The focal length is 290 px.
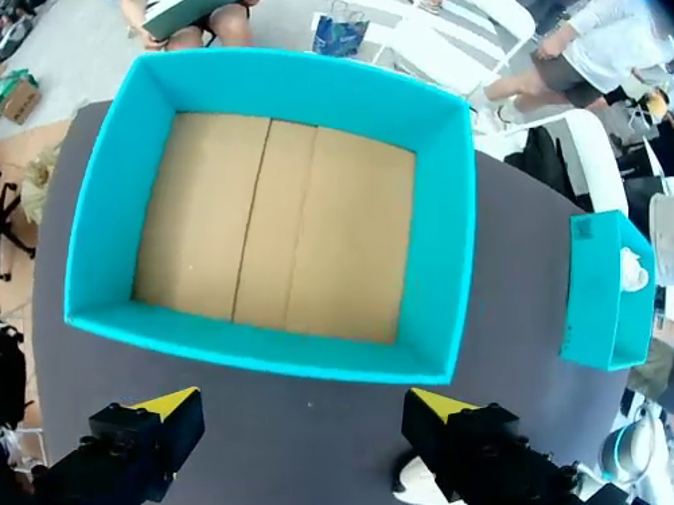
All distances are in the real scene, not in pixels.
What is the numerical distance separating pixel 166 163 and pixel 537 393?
76.5 cm

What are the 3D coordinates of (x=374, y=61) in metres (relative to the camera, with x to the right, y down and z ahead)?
(0.212, -0.952, 1.177)

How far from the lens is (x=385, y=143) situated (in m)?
0.389

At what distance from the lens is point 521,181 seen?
44.5cm

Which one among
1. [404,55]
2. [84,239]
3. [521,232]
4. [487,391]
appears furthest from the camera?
[404,55]

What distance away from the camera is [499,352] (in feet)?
1.322

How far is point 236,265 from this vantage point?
332 mm

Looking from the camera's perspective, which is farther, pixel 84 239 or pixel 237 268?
pixel 237 268

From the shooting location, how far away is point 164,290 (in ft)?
1.025

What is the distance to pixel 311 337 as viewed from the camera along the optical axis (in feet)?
1.065

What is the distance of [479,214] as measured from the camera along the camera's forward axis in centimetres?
41.4

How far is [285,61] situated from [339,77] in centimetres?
5.9

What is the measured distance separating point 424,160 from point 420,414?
34.4cm

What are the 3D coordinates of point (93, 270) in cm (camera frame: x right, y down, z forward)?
(-24.5, 1.0, 21.1)

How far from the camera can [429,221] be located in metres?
0.333

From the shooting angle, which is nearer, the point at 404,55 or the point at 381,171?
the point at 381,171

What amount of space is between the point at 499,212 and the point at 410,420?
0.430 meters

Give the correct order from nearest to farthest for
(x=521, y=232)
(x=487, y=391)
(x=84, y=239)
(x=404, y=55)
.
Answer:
(x=84, y=239)
(x=487, y=391)
(x=521, y=232)
(x=404, y=55)

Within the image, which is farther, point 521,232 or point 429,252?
point 521,232

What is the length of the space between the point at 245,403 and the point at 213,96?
1.332ft

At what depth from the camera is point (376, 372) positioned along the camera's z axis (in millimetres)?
221

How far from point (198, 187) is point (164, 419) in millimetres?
325

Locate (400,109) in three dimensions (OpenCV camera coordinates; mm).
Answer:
(79, -172, 307)
